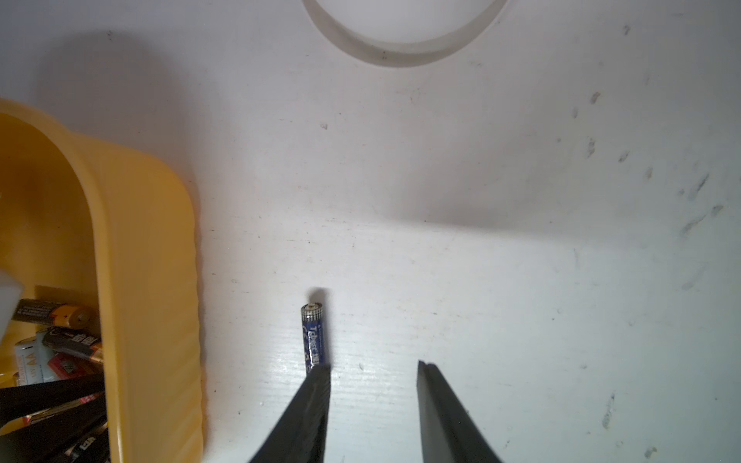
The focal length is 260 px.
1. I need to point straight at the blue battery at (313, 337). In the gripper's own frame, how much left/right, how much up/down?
3.5 cm to the left / 3.6 cm down
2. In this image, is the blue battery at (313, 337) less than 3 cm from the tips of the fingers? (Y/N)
N
